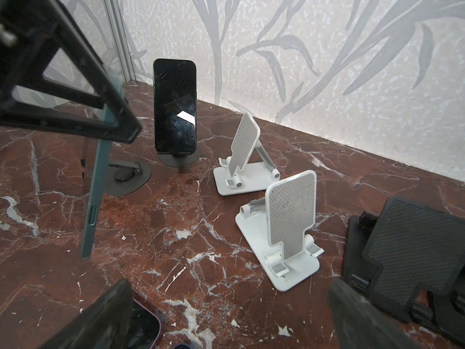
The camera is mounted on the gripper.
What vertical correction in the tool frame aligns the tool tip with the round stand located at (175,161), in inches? It's 2.4 in down.
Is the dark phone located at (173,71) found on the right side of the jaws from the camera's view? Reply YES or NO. NO
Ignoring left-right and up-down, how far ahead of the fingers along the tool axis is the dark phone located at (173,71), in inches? 12.1 in or so.
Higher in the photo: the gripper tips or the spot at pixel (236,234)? In the photo, the spot at pixel (236,234) appears higher than the gripper tips.
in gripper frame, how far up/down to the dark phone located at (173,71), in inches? It's 3.4 in up.
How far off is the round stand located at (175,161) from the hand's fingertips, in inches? 12.4 in.
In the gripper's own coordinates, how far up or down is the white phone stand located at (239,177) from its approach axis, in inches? It's 2.2 in down in the gripper's frame.
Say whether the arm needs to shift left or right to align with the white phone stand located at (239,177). right
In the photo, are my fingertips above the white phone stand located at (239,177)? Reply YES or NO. NO.
